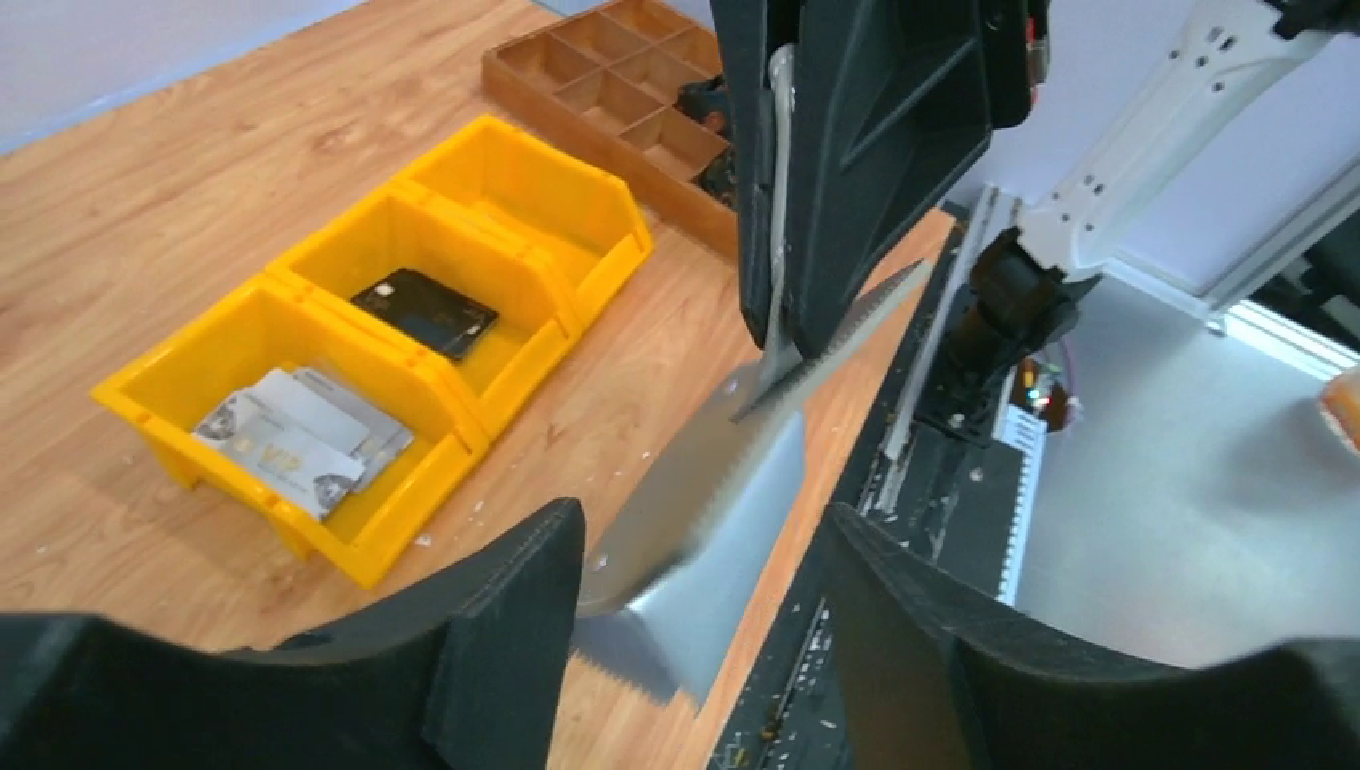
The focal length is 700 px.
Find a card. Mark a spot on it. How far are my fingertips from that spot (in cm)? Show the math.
Where the fingertips would meet: pixel (688, 478), depth ≈ 14.9 cm
Card: pixel (441, 316), depth ≈ 53.0 cm
Forward = object depth - fingertip depth = 53.0 - 14.9 = 38.1 cm
Right of the fingertips ≈ -19.1 cm
Down from the fingertips ≈ -7.6 cm
Total distance = √(forward² + right² + down²) = √(38.1² + (-19.1)² + (-7.6)²) = 43.3 cm
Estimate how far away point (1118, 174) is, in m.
0.470
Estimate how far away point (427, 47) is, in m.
0.724
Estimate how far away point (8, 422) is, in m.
0.423
